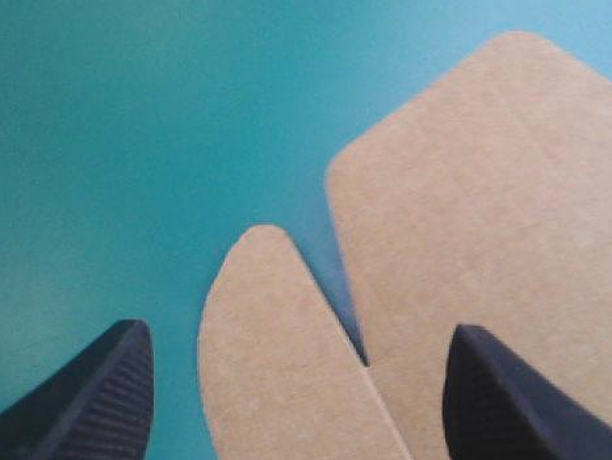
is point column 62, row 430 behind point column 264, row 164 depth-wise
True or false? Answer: False.
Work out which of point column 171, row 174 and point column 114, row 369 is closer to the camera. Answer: point column 114, row 369
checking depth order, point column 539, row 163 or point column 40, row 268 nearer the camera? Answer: point column 539, row 163
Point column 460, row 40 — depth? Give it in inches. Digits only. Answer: 15.0
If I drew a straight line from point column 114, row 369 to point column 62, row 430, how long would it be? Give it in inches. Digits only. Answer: 0.7
